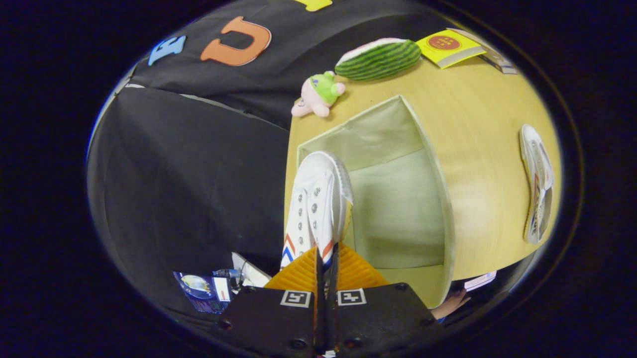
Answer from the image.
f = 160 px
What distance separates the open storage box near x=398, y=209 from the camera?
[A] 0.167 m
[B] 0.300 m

B

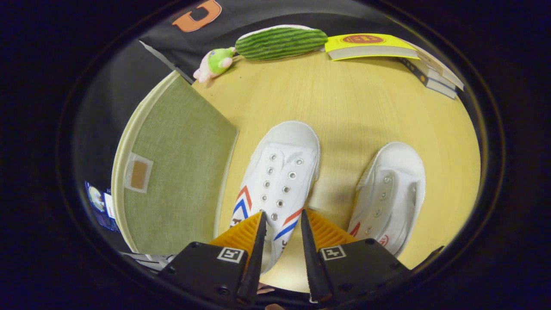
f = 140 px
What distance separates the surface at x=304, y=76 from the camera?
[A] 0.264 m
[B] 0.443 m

A

